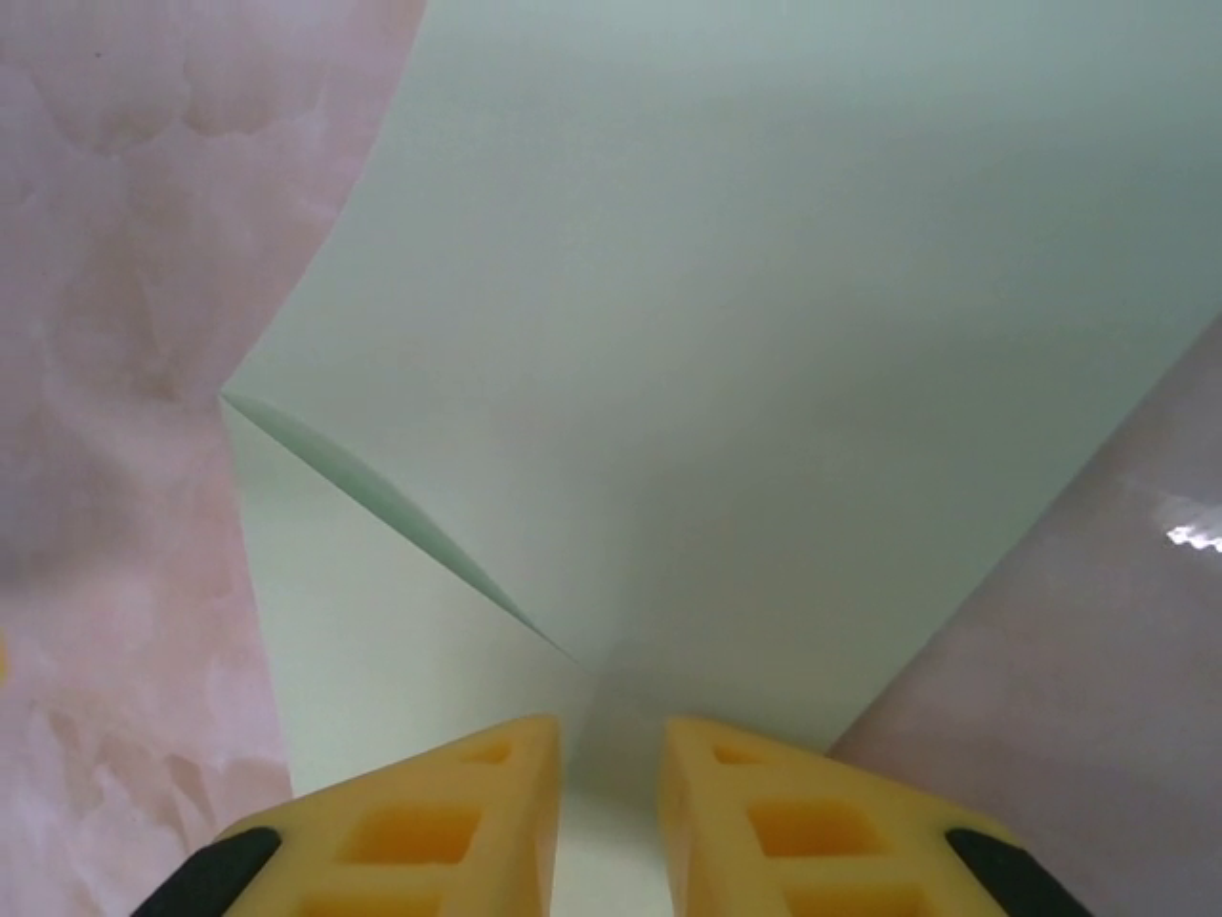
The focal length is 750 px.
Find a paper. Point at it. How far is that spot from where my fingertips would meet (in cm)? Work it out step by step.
Where the fingertips would meet: at (616, 750), depth ≈ 9.3 cm
Paper: at (762, 325), depth ≈ 8.4 cm
Forward = object depth − fingertip depth = 8.4 − 9.3 = -0.9 cm
Right of the fingertips ≈ 1.6 cm
Down from the fingertips ≈ -5.1 cm
Straight-line distance = √(forward² + right² + down²) = √((-0.9)² + 1.6² + (-5.1)²) = 5.4 cm
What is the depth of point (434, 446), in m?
0.103
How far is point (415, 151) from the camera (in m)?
0.101
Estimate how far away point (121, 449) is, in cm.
13.2
